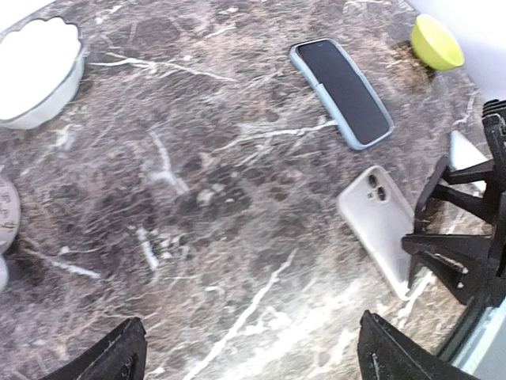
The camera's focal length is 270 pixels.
The gripper's remaining advance to be level with the phone located at (364, 122) is 23.7 centimetres.
The off-center distance of the phone located at (364, 122) from the gripper centerline is 13.5 centimetres to the right.
Viewed through the wrist-mounted camera, the phone located at (364, 122) is displaced vertically from the gripper's boresight by 4.2 centimetres up.
